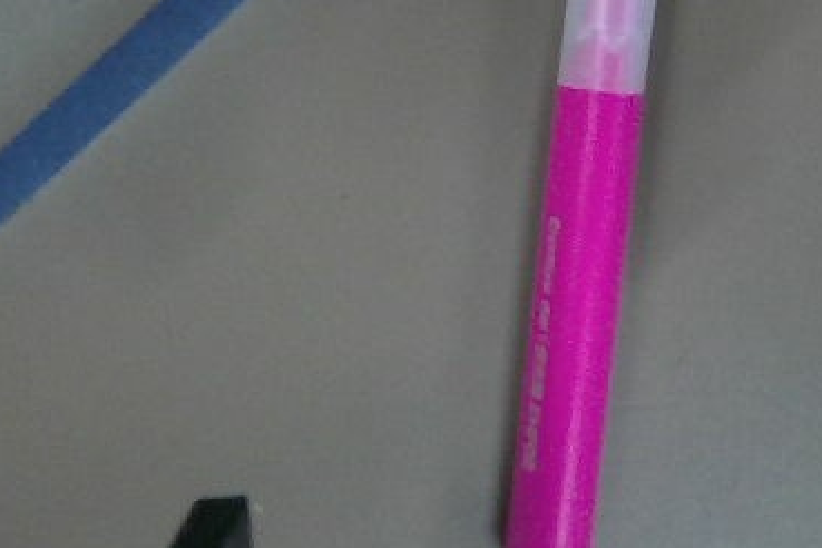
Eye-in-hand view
Q1. how far is the pen at pixel [580, 368] in front of gripper along the direction its pointing
Use a full sentence.
A1. Only counting the approach direction, the pen at pixel [580, 368] is forward of the fingertip plane by 0.026 m.

Q2. left/right + up/down from the gripper's centerline to the pen at pixel [580, 368]
Use a full sentence.
A2. To point right at the pen at pixel [580, 368], I need to shift 0.005 m to the right and 0.015 m up.

